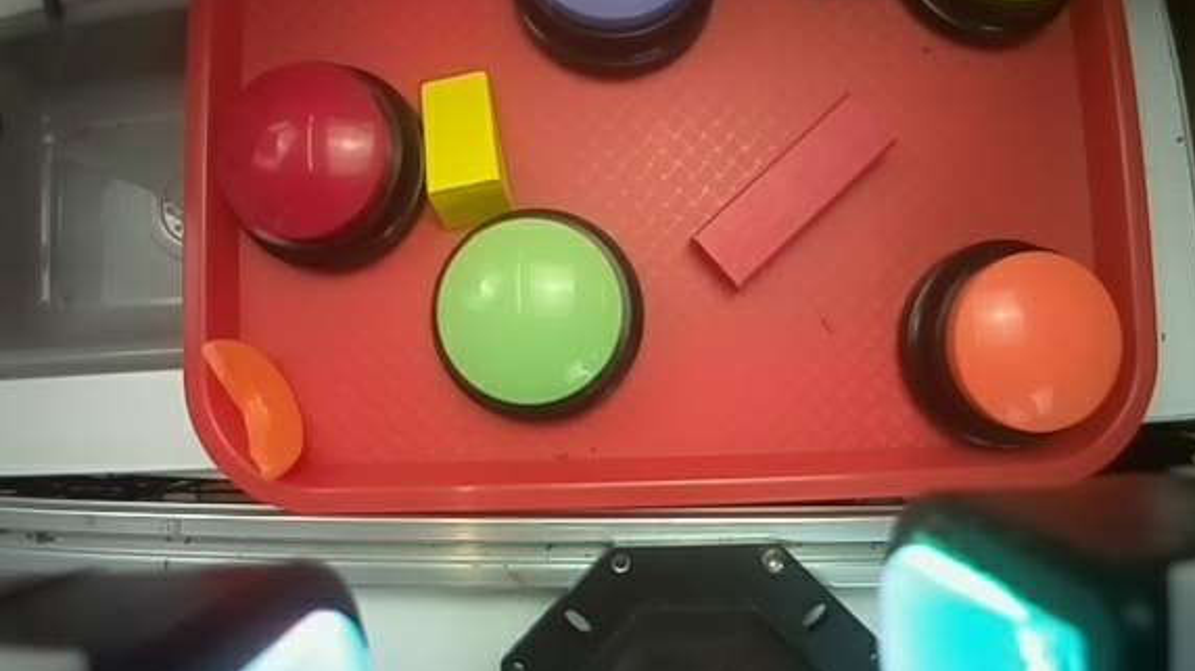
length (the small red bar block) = 9.4 cm
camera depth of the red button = 26.2 cm
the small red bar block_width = 2.9 cm
